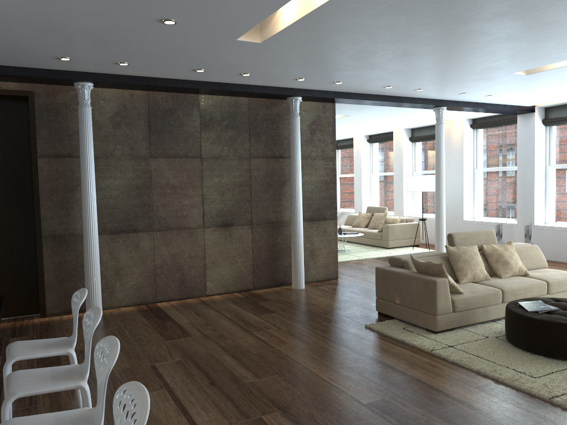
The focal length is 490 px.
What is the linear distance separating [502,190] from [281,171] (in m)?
5.79

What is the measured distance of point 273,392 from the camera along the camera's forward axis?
12.5 ft

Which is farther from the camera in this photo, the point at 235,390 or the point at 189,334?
the point at 189,334

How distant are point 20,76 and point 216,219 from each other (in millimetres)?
3038

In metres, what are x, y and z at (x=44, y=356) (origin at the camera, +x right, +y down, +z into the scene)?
(-1.70, 1.02, 3.49)

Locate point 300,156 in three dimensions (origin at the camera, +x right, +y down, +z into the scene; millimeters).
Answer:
(255, -840, 7413)

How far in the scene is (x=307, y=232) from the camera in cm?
785

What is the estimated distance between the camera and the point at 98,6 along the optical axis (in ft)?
12.3

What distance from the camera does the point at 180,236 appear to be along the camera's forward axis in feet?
22.6

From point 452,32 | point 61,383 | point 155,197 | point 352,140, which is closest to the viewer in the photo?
point 61,383

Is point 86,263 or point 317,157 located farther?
point 317,157

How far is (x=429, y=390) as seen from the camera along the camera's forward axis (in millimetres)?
3770

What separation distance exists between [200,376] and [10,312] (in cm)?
340

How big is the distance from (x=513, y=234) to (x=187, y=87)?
7.41m

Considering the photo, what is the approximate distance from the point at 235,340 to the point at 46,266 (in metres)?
2.75

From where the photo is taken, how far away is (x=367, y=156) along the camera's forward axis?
1479 cm

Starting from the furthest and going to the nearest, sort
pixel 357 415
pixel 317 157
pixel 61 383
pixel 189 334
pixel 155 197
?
1. pixel 317 157
2. pixel 155 197
3. pixel 189 334
4. pixel 357 415
5. pixel 61 383

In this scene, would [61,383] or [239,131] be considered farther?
[239,131]

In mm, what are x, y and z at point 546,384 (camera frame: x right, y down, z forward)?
(2025, 1322, 3776)

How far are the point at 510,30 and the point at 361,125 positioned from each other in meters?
7.48

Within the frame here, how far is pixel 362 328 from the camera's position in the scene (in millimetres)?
5385

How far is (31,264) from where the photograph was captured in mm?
6271

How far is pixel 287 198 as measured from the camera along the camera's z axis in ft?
25.1
